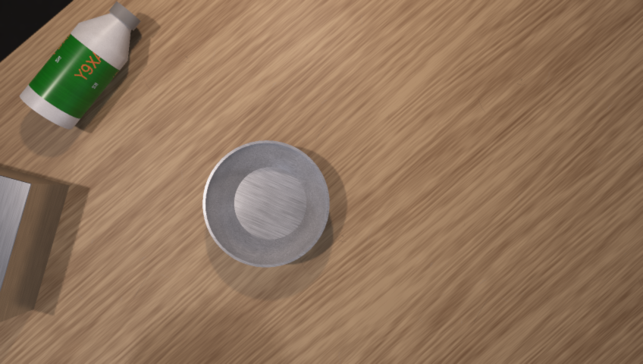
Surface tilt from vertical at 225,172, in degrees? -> 30
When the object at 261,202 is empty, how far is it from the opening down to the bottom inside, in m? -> 0.038
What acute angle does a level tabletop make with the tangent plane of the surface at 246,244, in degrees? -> 50
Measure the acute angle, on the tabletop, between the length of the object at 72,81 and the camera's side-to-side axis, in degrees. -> 52
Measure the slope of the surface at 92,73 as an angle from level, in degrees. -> 51
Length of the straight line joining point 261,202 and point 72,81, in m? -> 0.229
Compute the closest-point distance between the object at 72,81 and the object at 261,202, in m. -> 0.152
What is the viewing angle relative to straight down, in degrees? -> 2
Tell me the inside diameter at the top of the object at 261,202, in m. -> 0.126
